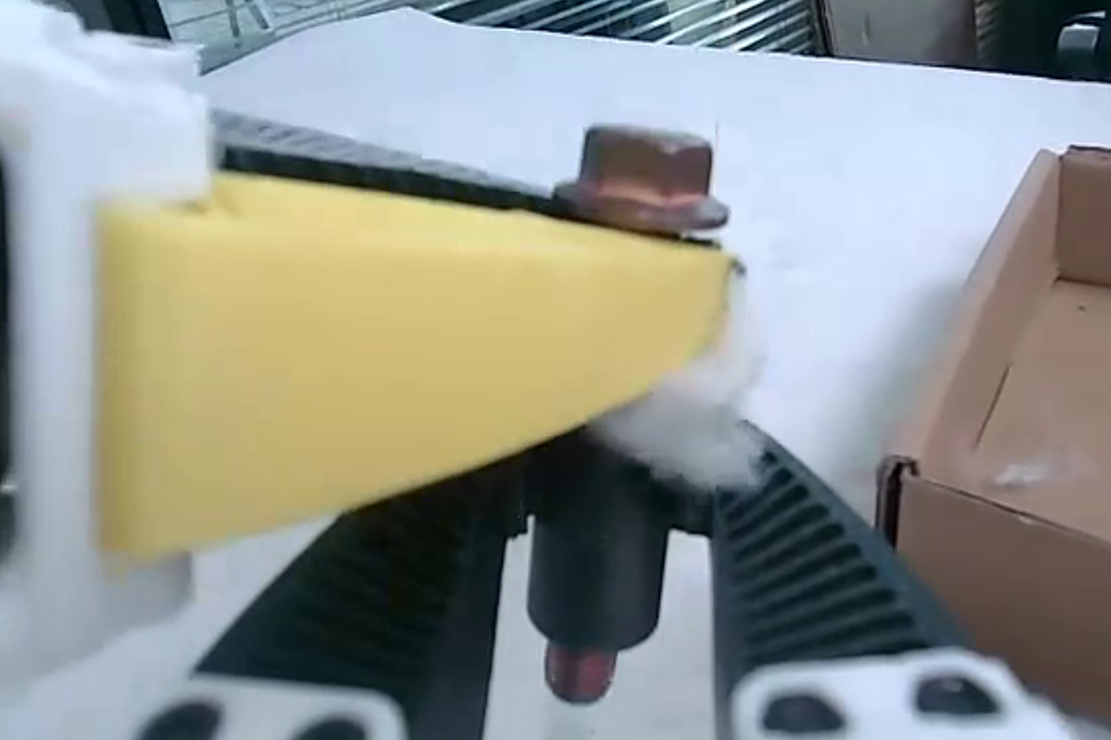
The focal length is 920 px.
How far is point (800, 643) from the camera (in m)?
0.09
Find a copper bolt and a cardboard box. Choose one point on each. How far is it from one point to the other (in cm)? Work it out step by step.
Copper bolt: at (643, 182), depth ~ 11.2 cm
Cardboard box: at (1077, 467), depth ~ 20.9 cm
Gap in the image plane ~ 11.2 cm
Depth gap = 20.9 - 11.2 = 9.7 cm
Distance = sqrt(gap in the image plane**2 + depth gap**2) = sqrt(11.2**2 + 9.7**2) = 14.8 cm
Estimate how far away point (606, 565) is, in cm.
11.9
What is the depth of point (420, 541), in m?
0.10
